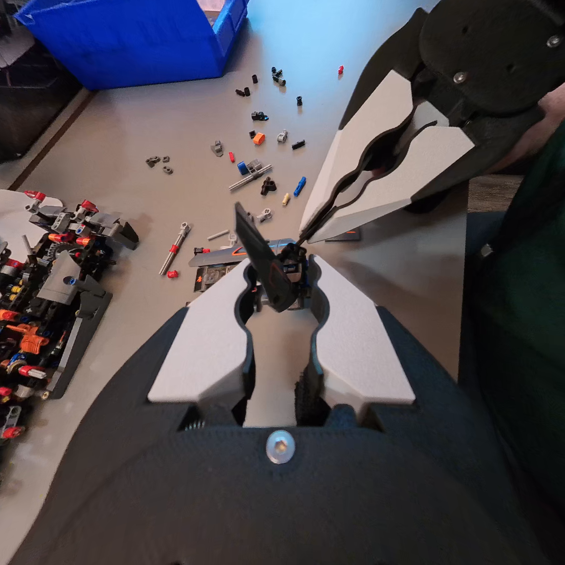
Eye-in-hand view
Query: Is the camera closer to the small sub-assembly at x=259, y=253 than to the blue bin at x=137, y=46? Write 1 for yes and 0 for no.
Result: 1
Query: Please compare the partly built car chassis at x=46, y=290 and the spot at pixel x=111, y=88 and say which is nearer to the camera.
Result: partly built car chassis at x=46, y=290
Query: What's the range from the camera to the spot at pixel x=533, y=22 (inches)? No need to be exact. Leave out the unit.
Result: 5
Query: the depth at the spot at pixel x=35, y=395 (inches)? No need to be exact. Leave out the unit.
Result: 8
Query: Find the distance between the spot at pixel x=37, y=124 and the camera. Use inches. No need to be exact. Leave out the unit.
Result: 15
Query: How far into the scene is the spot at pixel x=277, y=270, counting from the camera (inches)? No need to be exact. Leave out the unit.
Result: 5
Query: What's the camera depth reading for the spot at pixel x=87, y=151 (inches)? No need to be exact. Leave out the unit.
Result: 14
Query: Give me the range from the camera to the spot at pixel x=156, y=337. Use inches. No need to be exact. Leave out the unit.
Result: 3
